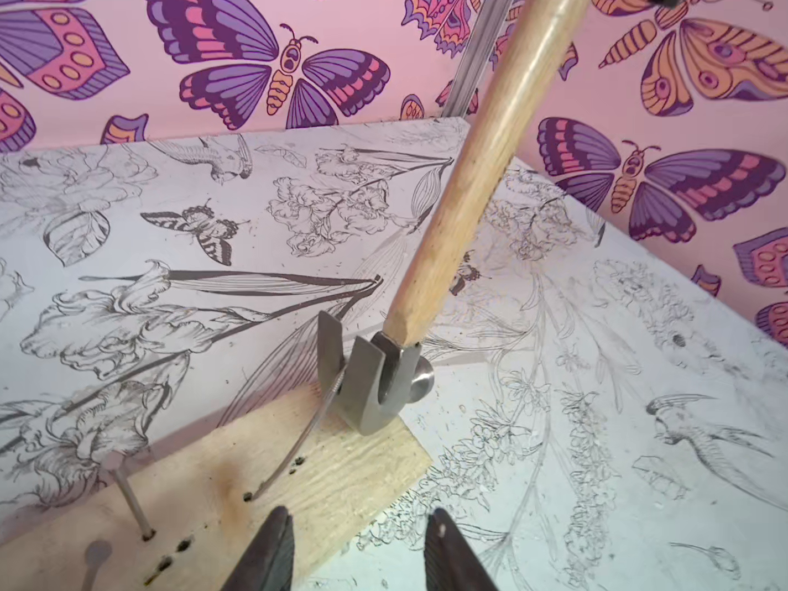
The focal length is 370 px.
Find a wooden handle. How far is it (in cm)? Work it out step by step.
Pixel: (428, 283)
Opposite edges: (460, 152), (503, 173)
Apparent size = √((503 - 460)² + (173 - 152)²) = 48 px
Physical size ≈ 2.1 cm
Distance = focal length · physical size / apparent size = 370 · 2.1 / 48 = 16.2 cm
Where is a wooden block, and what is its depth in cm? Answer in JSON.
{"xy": [15, 590], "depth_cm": 14.2}
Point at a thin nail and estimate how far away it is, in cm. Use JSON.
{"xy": [100, 548], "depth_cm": 15.5}
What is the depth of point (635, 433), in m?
0.331
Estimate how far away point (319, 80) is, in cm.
54.8
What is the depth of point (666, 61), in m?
0.522
